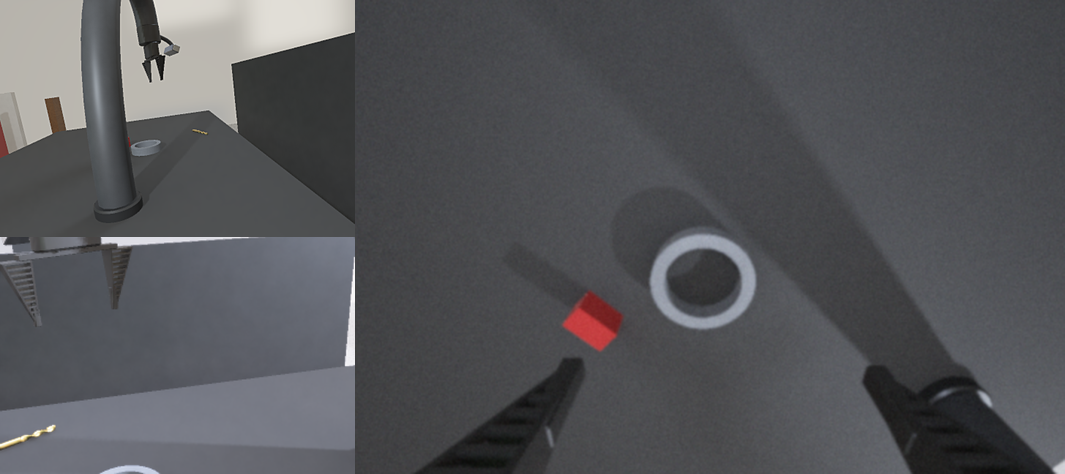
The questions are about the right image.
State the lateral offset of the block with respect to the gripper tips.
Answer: 114 millimeters to the left
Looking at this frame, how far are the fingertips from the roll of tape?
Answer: Approximately 241 millimeters
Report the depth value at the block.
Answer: Approximately 326 millimeters
